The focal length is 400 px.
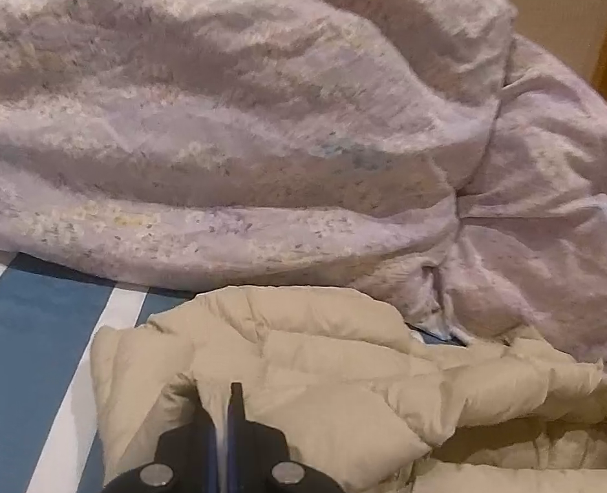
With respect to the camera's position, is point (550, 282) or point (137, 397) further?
point (550, 282)

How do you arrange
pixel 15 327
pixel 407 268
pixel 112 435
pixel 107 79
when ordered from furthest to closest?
pixel 407 268 > pixel 107 79 > pixel 15 327 > pixel 112 435

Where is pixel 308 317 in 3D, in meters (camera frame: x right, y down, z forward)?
(0.004, 0.051, 0.287)

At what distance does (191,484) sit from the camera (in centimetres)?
7.1

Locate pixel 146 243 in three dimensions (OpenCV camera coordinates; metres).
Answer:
(-0.122, -0.004, 0.296)

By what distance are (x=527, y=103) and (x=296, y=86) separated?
25.7 cm

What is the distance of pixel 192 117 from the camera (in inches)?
11.32

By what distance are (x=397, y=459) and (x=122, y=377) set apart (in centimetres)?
14.0

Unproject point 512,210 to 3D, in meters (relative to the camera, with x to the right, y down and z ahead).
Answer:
(0.220, -0.043, 0.373)

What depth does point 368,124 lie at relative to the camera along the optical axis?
307 mm

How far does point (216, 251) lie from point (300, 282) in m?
0.073

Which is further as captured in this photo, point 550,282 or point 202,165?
point 550,282

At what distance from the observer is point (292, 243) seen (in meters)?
0.322

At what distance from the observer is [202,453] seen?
0.272 ft

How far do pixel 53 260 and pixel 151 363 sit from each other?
0.531 feet

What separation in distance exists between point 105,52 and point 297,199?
19.8cm

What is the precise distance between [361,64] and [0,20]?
0.298 meters

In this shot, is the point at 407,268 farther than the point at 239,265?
Yes

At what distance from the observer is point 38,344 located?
0.230 metres

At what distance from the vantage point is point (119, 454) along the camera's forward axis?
5.83 inches

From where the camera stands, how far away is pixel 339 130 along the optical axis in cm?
30.4

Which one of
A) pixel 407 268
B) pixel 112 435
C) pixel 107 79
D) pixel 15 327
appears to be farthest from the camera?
pixel 407 268

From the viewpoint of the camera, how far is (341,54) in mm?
288
